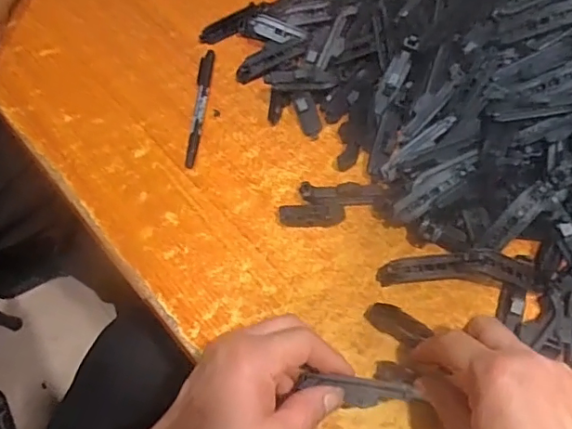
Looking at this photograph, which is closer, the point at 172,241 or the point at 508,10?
the point at 172,241

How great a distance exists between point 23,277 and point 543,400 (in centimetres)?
94.9

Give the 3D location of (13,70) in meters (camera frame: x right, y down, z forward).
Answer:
(-0.266, -0.141, 0.516)

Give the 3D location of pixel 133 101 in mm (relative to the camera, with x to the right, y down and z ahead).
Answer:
(-143, -106, 500)

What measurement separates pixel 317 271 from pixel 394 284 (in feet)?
0.20

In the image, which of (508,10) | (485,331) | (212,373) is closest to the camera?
(212,373)

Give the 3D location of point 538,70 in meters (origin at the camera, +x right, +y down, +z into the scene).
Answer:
(0.204, -0.117, 0.447)

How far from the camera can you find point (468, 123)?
45.6 centimetres

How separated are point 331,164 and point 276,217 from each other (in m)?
0.08

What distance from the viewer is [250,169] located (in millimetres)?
470

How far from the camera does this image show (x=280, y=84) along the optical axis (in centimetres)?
48.7

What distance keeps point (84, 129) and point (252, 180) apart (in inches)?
6.31

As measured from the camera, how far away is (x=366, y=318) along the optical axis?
402 mm

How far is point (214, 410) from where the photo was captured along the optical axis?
28.9 cm

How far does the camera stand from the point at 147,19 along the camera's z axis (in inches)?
22.19

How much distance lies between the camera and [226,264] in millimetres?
417

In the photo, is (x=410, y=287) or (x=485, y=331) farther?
(x=410, y=287)

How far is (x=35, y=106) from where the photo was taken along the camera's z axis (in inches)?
19.31

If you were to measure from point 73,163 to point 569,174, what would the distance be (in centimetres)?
40.3

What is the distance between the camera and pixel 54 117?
1.579ft

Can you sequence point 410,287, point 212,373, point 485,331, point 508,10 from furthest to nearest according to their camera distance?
point 508,10
point 410,287
point 485,331
point 212,373

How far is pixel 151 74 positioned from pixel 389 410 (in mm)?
370

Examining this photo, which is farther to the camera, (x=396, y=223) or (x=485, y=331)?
(x=396, y=223)
